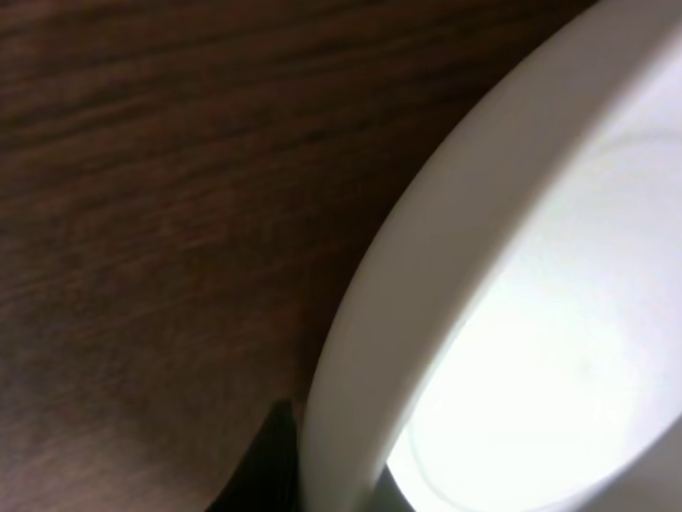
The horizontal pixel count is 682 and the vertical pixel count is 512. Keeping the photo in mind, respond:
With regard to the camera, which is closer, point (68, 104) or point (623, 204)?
point (68, 104)

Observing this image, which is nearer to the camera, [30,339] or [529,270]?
[30,339]

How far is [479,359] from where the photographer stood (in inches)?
4.01

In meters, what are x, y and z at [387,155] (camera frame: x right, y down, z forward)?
(0.009, -0.019, 0.091)

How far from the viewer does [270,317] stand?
0.298ft

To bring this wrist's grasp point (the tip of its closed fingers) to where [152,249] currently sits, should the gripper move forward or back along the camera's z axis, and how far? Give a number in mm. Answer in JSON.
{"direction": "back", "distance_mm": 17}

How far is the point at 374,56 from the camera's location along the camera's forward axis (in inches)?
3.28

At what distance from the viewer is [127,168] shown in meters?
0.072

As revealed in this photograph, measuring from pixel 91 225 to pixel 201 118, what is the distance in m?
0.025

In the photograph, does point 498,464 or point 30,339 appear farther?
point 498,464

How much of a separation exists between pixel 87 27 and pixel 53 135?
1.7cm

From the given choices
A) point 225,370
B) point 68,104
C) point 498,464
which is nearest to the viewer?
point 68,104

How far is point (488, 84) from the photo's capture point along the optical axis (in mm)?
95

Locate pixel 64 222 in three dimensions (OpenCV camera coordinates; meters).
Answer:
(-0.044, -0.005, 0.070)

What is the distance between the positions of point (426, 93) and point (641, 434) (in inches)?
4.30

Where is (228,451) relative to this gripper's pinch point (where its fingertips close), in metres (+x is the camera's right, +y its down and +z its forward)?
(-0.016, 0.007, 0.002)

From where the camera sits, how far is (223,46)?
0.237 ft

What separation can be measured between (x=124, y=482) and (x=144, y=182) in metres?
0.061

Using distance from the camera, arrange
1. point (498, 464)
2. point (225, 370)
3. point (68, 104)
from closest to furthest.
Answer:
point (68, 104), point (225, 370), point (498, 464)

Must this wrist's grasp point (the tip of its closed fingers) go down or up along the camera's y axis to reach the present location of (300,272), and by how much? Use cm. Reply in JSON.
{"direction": "up", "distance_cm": 3.1}

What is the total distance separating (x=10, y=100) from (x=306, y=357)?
6.9 cm

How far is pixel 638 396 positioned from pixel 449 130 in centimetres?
8.7

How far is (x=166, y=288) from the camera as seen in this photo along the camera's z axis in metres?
0.080

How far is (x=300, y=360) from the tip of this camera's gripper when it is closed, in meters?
0.013

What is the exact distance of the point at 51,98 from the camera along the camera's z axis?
6.5 centimetres

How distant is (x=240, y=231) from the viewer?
0.083 meters

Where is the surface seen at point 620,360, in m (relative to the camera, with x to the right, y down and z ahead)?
(0.068, 0.026, 0.118)
